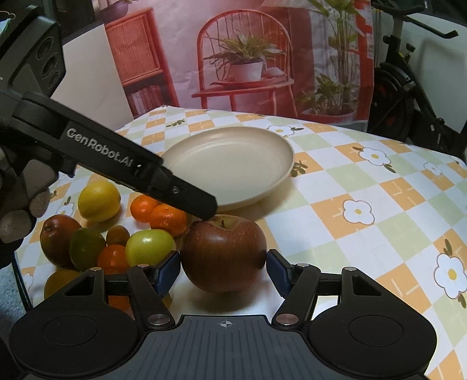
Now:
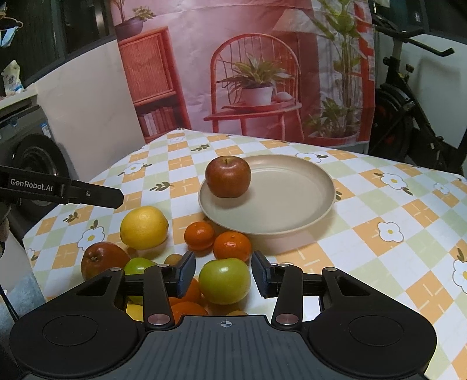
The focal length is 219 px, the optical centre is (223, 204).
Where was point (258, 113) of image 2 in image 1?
[247, 89]
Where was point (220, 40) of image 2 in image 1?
[206, 18]
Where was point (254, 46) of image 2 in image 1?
[242, 23]
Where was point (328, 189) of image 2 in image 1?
[287, 161]
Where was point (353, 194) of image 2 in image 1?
[321, 168]
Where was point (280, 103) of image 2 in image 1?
[271, 78]
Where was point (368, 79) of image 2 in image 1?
[366, 56]
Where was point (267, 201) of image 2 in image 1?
[221, 174]
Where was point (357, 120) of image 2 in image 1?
[354, 98]
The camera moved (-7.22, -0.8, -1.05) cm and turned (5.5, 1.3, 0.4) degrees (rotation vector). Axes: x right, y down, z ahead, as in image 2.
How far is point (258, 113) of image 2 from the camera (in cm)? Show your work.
Match in image 1: (247, 89)
Lens distortion: too large to triangulate
Depth ≈ 90.4 cm
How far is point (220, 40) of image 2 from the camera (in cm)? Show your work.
Match in image 1: (206, 18)
Lens distortion: too large to triangulate
Depth ≈ 69.0 cm
